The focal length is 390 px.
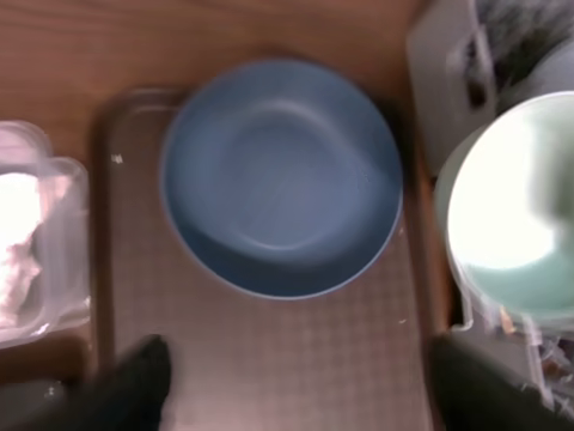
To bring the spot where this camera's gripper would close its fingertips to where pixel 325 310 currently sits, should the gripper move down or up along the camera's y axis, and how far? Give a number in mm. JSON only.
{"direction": "down", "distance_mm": 53}

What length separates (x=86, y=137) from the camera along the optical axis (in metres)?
0.333

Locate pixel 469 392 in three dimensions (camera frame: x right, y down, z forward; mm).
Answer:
(34, 33, 71)

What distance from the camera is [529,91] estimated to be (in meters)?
0.342

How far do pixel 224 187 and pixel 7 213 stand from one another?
0.167 metres

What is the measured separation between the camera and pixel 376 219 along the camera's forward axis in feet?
1.126

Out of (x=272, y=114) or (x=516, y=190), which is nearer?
(x=516, y=190)

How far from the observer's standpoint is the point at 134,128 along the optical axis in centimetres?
35.2

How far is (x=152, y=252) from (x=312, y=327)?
15.6 centimetres

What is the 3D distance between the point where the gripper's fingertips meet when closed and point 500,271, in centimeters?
19.7

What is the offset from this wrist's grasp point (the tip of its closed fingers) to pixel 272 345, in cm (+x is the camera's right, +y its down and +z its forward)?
(-1.4, 8.1, 24.8)

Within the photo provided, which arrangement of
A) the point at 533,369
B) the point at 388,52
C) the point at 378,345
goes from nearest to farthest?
the point at 533,369 → the point at 378,345 → the point at 388,52

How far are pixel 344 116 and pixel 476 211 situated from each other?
15.8 cm

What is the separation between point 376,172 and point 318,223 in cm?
7.0

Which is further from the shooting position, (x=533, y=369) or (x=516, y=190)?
(x=533, y=369)

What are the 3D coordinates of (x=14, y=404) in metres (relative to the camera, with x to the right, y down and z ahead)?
(-0.211, 0.146, 0.302)

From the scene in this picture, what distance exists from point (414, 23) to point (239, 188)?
0.826 feet

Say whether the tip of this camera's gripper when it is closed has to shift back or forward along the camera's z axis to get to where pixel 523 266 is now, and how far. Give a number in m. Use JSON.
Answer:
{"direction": "forward", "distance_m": 0.147}

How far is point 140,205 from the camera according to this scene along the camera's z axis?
0.343 metres

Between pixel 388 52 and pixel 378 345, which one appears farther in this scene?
pixel 388 52

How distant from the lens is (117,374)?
0.072m

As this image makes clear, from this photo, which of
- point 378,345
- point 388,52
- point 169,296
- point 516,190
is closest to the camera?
point 516,190

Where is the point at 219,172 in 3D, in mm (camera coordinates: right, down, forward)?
(-61, -38, 353)

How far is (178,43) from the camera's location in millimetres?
372

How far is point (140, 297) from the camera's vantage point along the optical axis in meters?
0.331

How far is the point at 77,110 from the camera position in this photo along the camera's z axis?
0.347m

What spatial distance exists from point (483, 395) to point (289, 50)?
1.251ft
